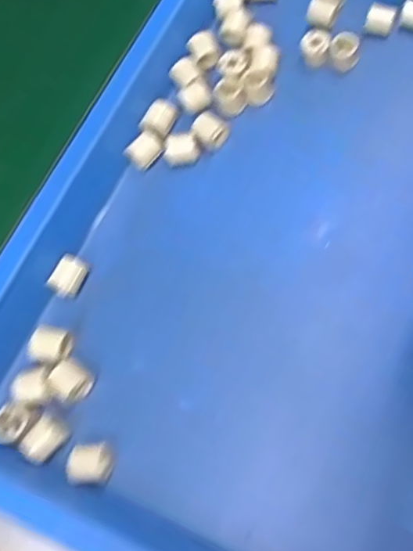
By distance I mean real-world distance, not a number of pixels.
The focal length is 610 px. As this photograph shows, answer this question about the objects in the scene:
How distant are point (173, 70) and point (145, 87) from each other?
2.3 cm

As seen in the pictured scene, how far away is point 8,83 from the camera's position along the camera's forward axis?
554mm

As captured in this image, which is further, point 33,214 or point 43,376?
point 33,214

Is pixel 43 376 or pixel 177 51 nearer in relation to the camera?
pixel 43 376

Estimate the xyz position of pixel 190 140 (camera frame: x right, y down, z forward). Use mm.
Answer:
(-11, -93, 418)

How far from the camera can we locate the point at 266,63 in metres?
0.425

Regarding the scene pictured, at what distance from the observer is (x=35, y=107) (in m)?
0.560

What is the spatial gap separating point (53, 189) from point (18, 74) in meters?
0.164

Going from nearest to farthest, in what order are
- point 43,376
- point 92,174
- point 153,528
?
point 153,528 < point 43,376 < point 92,174

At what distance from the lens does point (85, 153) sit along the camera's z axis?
0.447 metres

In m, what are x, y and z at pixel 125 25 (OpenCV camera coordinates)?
(-0.074, -0.228, 0.550)

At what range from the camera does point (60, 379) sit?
0.391 metres

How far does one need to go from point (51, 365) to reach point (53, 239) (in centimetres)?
8.8

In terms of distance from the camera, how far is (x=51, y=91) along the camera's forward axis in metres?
0.560

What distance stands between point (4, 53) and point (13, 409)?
31.8cm

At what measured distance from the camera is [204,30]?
443mm

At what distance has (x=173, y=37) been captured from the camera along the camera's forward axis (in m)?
0.446

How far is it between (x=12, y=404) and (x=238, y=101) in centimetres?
24.0

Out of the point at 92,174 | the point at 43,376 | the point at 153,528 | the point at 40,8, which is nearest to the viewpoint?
the point at 153,528

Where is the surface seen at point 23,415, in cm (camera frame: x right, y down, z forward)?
(-10.4, 7.9, 39.6)

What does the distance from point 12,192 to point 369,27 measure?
0.330 meters

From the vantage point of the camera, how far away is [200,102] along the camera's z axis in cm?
43.3
